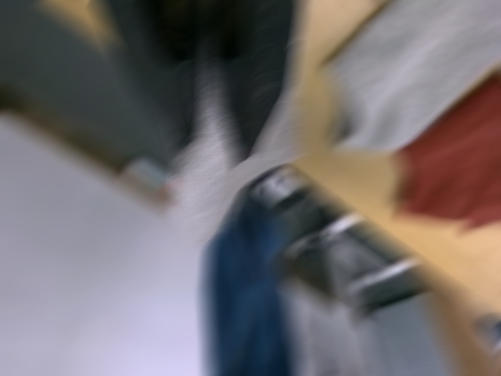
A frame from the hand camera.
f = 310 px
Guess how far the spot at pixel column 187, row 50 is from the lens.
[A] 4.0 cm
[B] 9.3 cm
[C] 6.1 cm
[C]
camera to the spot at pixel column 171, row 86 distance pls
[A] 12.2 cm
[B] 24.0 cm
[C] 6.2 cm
[C]
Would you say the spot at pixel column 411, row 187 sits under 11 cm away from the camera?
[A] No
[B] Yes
[A]
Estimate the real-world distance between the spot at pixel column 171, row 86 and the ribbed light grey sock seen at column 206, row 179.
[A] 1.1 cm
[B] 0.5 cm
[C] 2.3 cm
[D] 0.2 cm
[C]
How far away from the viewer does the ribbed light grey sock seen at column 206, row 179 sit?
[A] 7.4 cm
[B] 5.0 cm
[A]
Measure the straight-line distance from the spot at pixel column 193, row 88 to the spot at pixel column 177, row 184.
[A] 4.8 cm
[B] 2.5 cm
[B]
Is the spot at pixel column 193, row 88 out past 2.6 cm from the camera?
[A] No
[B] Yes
[B]
